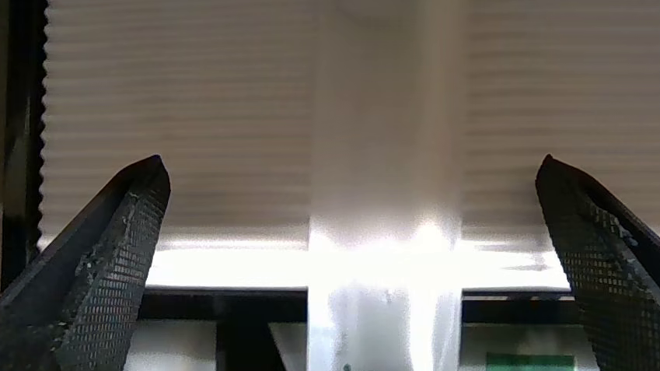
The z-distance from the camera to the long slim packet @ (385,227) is 0.120 metres.
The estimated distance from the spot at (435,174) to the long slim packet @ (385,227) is 0.018 metres.
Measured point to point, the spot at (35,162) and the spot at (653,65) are 0.166 metres apart.
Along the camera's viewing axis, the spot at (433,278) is 0.119 metres out.
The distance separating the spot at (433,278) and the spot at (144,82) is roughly 0.090 metres.
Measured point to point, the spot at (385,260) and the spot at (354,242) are 0.008 metres apart.
